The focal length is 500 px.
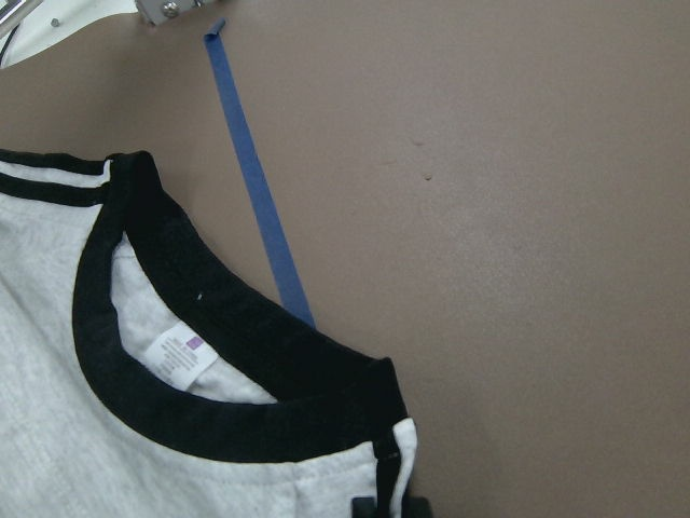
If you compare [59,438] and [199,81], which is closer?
[59,438]

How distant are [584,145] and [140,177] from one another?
0.685 feet

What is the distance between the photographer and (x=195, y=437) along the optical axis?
0.586ft

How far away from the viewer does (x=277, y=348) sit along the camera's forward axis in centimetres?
19.0

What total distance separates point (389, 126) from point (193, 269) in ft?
0.378

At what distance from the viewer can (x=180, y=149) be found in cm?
26.3

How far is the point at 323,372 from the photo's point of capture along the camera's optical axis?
18.2 cm

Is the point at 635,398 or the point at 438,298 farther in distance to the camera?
the point at 438,298

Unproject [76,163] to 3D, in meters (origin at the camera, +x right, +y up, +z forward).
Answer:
(-0.143, 0.050, 0.264)

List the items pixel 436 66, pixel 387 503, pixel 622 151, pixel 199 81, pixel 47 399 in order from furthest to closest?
pixel 199 81 → pixel 436 66 → pixel 622 151 → pixel 47 399 → pixel 387 503

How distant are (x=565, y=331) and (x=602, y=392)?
2.3cm

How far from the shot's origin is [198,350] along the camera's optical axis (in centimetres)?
19.9

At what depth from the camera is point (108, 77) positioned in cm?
30.6

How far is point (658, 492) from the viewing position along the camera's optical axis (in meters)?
0.149

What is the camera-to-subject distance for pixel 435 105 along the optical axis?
24.6cm

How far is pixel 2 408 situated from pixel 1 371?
0.016 m

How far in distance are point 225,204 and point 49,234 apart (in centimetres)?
8.9

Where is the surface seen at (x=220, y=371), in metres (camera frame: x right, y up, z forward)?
(-0.049, -0.045, 0.194)

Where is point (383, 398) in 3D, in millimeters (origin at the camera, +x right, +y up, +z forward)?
(13, -48, 170)

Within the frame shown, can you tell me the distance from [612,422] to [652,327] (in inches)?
1.49

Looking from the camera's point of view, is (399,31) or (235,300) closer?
(235,300)

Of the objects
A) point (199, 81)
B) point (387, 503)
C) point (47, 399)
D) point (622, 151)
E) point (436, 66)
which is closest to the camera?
point (387, 503)

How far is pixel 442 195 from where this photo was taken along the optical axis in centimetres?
21.9
